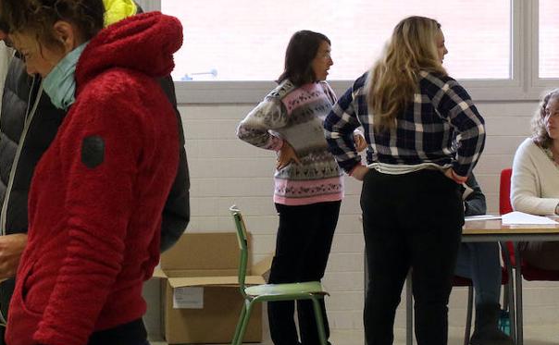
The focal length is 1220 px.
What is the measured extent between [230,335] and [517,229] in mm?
1708

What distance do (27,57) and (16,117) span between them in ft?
1.96

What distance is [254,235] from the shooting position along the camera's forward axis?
258 inches

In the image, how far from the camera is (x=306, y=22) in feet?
21.9

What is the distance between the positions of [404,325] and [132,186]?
16.1 feet

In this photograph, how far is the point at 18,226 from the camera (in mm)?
2339

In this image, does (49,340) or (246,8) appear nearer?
(49,340)

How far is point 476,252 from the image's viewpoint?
18.3ft

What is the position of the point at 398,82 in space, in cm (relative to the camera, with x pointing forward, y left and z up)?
(476, -45, 34)

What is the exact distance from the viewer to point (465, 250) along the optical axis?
18.6ft

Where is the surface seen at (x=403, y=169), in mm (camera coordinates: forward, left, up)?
(4781, -474, 10)

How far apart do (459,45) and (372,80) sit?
2086 millimetres

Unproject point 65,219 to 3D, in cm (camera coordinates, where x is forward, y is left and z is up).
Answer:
(189, 33, -7)

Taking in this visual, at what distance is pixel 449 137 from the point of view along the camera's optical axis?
480cm

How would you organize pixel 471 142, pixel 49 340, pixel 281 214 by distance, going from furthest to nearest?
pixel 281 214 > pixel 471 142 > pixel 49 340

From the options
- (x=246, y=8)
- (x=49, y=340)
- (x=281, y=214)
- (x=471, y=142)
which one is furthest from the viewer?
(x=246, y=8)

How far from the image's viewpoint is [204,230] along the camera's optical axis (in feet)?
21.3

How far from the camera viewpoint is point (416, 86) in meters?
4.75

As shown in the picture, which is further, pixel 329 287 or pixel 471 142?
pixel 329 287

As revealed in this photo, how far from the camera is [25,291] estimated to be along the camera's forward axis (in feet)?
6.49

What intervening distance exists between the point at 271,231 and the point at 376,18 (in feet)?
4.23

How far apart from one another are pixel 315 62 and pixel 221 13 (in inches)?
44.4
